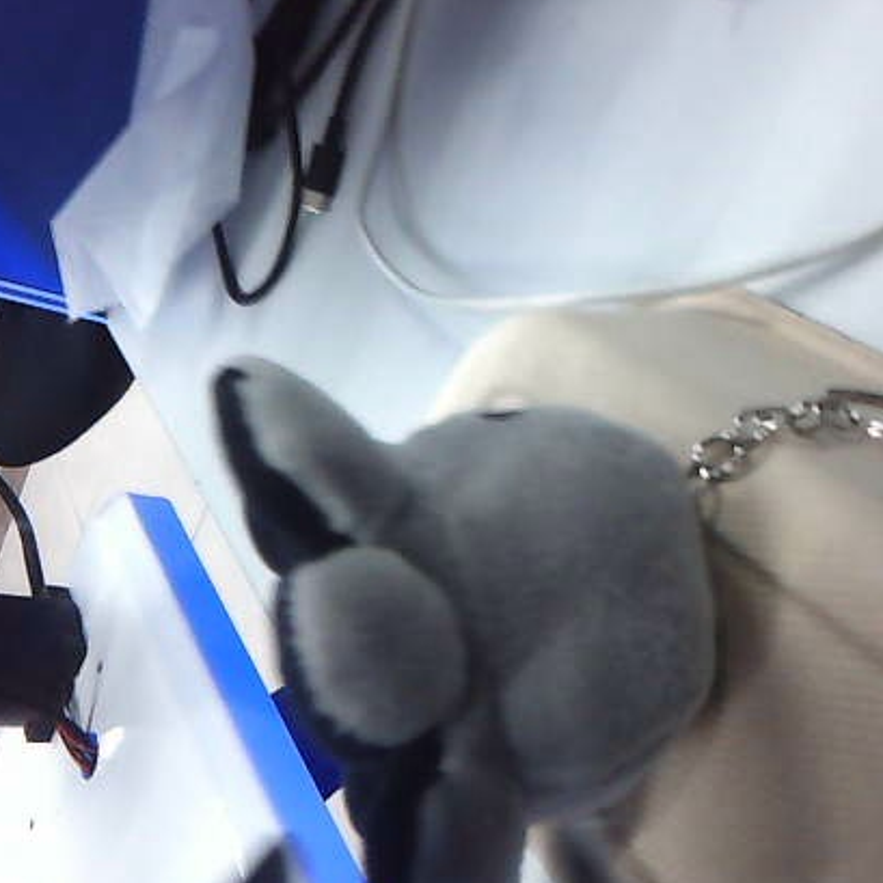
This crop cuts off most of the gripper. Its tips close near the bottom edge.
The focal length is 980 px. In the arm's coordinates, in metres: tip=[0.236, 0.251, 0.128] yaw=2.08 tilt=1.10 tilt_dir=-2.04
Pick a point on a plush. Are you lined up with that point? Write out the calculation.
Plush: pixel (493, 601)
Spot straight below the gripper: (444, 840)
Gap right in the image ≈ 0.001 m
Gap up in the image ≈ 0.024 m
Image right, in the arm's axes = (cos(yaw), sin(yaw)) = (cos(2.08), sin(2.08)) = (-0.487, 0.873)
Image up, in the arm's axes = (-sin(yaw), cos(yaw)) = (-0.873, -0.487)
Move = gap right · image right + gap up · image up = 0.001 · (-0.487, 0.873) + 0.024 · (-0.873, -0.487) = (-0.021, -0.011) m
Goal = tip + move = (0.236, 0.251) + (-0.021, -0.011) = (0.215, 0.240) m
Length of the move = √((-0.021)² + (-0.011)²) = 0.024 m
Lined up (within 0.02 m)? 0.024 ≥ 0.02, so no
